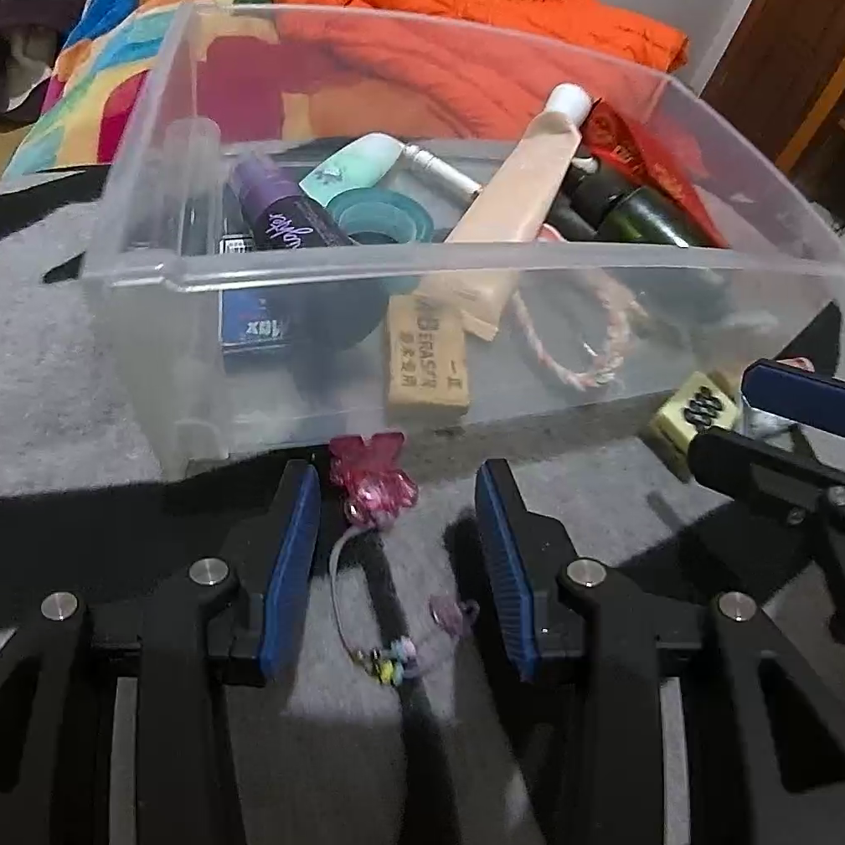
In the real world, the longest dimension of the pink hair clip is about three centimetres.
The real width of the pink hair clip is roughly two centimetres.
